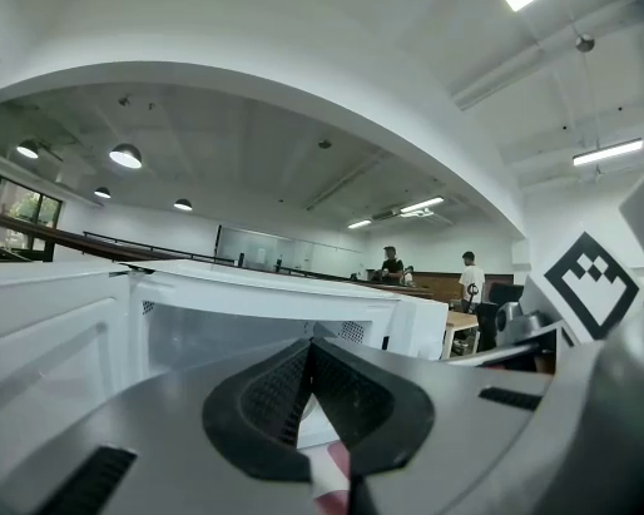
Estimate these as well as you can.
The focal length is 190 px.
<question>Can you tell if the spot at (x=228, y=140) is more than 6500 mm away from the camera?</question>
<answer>no</answer>
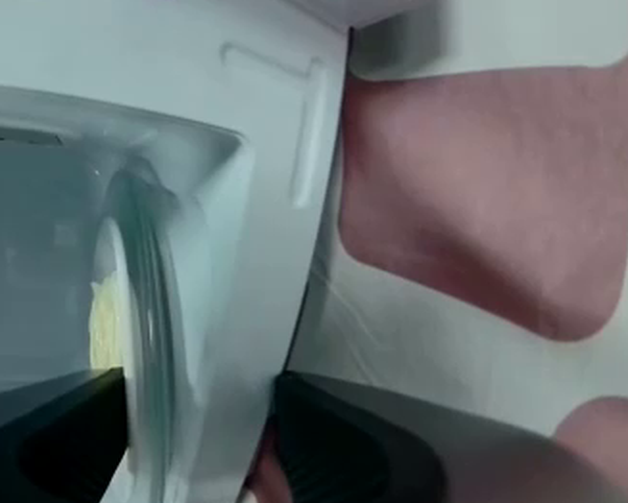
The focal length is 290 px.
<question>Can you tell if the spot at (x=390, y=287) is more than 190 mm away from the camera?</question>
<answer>no</answer>
